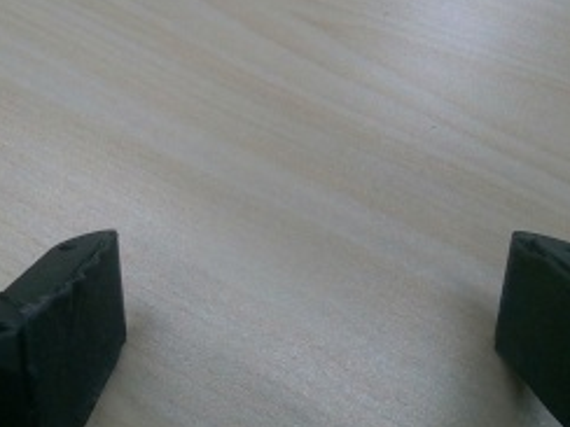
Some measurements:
Relative to the camera, pixel (419, 166) sits at a depth of 12.7 cm.
Pixel (33, 330) lies at roughly 6.0 cm from the camera.
The camera sees pixel (510, 416) at a depth of 9.8 cm.
From the lens, pixel (24, 376) is about 5.9 cm away.
The distance from the camera to pixel (52, 47) is 14.3 cm.
Pixel (508, 162) appears at a camera distance of 12.9 cm.
The distance from the camera to pixel (307, 122) comes out to 13.3 cm.
